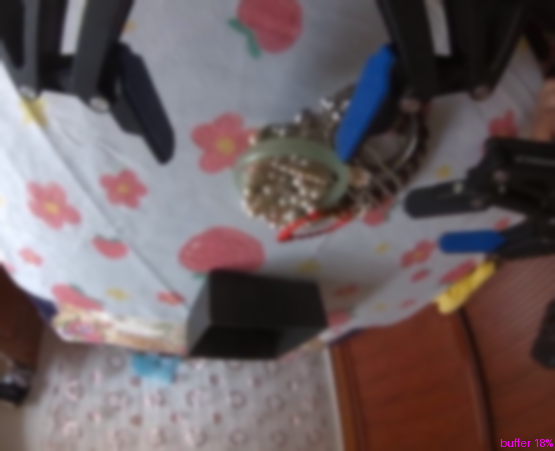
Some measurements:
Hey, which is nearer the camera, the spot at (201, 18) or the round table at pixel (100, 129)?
The spot at (201, 18).

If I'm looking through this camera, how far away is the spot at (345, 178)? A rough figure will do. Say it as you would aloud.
Sixteen centimetres.

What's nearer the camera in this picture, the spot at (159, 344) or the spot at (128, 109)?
The spot at (128, 109).

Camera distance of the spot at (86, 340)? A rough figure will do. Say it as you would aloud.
One hundred two centimetres.

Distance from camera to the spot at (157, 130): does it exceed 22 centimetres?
No.

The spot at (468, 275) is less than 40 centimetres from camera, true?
No.

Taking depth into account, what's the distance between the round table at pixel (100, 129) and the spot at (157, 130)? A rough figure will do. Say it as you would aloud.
Eight centimetres.

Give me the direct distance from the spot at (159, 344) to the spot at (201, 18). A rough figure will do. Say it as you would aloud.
One hundred thirty-nine centimetres.

